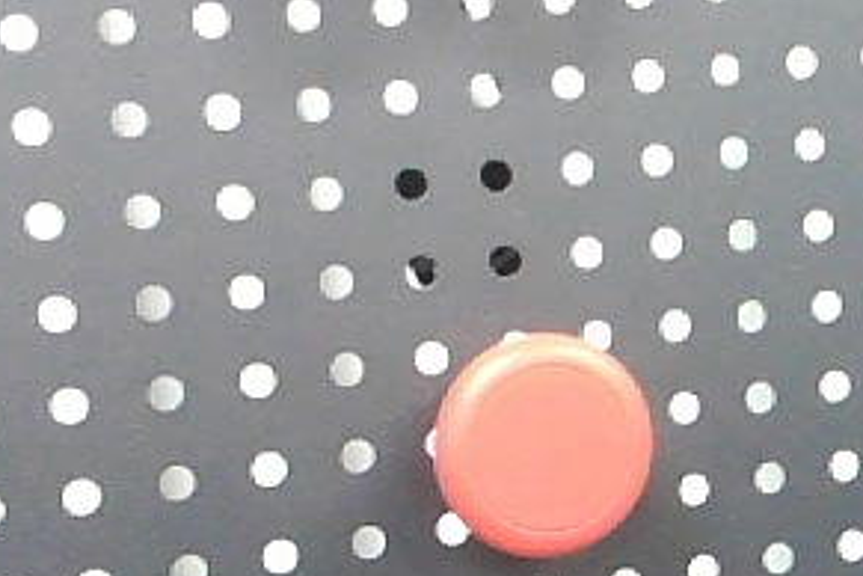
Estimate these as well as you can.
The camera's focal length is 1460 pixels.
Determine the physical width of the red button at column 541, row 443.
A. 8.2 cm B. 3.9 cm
B

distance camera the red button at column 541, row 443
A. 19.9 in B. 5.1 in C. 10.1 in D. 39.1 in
C

